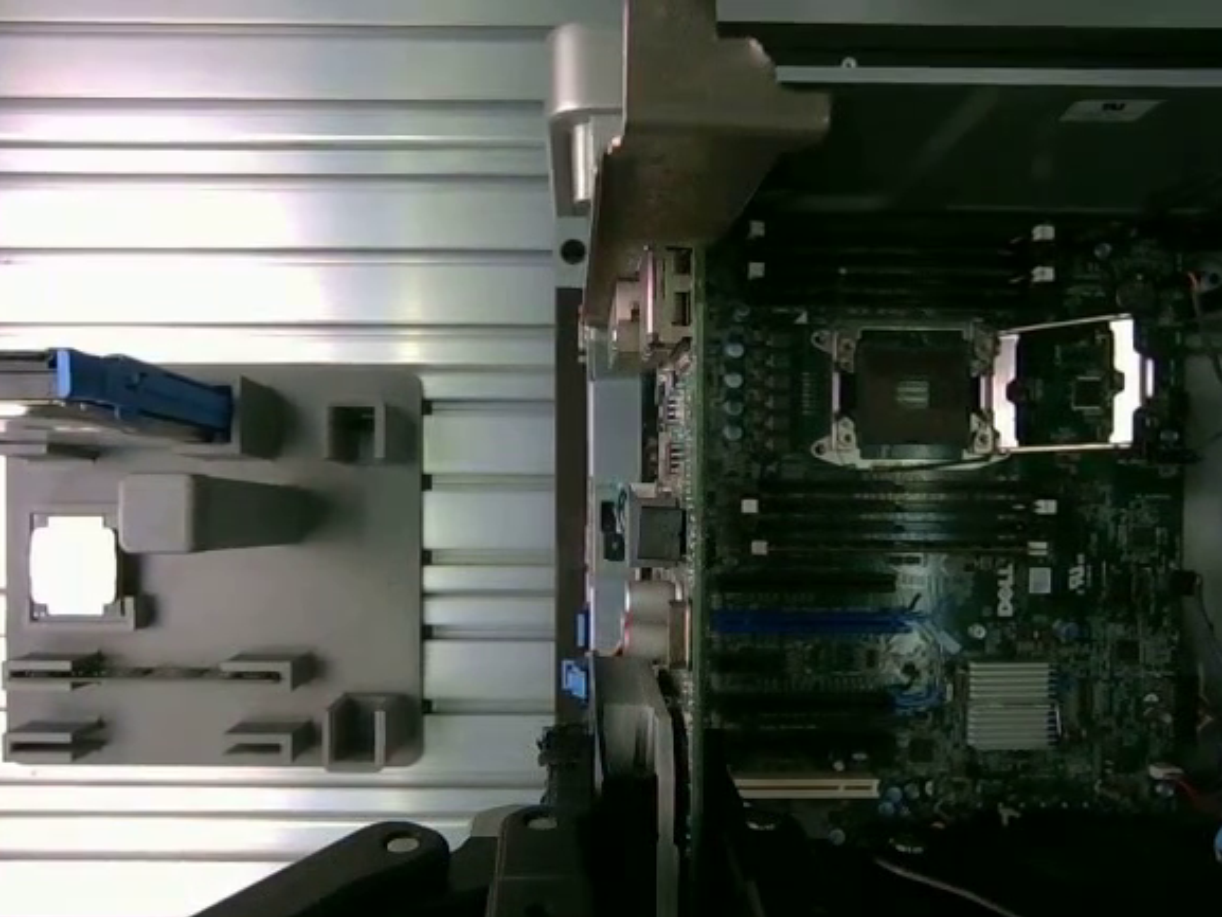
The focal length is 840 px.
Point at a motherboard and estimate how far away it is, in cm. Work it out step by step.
Location: (922, 450)
Edge pixels: (919, 224), (931, 821)
Apparent size = √((931 − 919)² + (821 − 224)²) = 597 px
True size ≈ 30.6 cm
Distance from the camera = focal length × true size / apparent size = 840 × 30.6 / 597 = 43.1 cm
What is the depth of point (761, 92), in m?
0.10
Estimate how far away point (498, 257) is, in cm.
44.1
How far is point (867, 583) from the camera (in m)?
0.42
